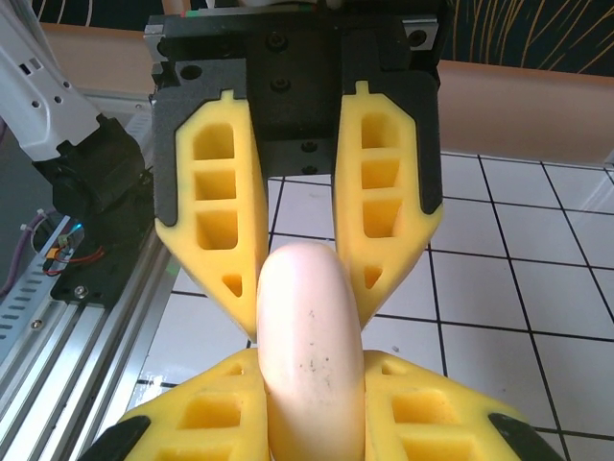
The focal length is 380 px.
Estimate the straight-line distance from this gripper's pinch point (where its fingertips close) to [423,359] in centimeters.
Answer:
32.9

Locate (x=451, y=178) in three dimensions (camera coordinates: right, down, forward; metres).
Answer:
(0.218, -0.085, 0.570)

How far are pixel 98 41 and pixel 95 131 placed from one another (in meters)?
0.362

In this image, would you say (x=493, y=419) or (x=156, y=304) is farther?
(x=156, y=304)

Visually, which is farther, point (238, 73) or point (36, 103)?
point (36, 103)

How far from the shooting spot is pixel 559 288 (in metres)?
0.449

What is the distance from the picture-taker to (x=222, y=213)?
0.098 metres

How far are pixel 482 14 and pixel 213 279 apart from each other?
600 millimetres

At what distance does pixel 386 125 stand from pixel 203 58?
0.061 metres

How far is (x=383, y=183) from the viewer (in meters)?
0.109

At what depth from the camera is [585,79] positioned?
1.893 ft

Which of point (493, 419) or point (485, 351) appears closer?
point (493, 419)

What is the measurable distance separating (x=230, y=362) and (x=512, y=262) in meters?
0.475

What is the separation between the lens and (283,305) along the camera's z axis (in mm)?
77

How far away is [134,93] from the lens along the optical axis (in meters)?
0.663

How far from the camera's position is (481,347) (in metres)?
0.398

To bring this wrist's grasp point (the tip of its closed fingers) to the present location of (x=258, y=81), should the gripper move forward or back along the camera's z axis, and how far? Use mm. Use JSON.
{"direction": "forward", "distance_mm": 26}

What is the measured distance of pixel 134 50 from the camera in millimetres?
611

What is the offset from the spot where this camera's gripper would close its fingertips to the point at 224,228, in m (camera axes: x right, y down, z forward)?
(-0.024, -0.036, 0.009)

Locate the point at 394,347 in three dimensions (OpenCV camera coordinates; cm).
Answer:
(9.2, 11.7, 39.4)

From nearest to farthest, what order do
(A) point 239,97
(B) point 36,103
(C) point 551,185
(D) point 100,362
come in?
(A) point 239,97
(B) point 36,103
(D) point 100,362
(C) point 551,185

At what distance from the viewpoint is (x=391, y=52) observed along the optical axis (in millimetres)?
112

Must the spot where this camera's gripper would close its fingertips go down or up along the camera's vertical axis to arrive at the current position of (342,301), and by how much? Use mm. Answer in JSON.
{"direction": "up", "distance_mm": 21}

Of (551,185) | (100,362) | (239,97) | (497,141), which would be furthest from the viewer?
(497,141)

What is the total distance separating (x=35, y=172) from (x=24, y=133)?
0.861 feet

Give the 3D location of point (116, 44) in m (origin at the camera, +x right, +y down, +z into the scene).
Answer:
(-0.308, -0.307, 0.607)

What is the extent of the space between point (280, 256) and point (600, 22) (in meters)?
0.668
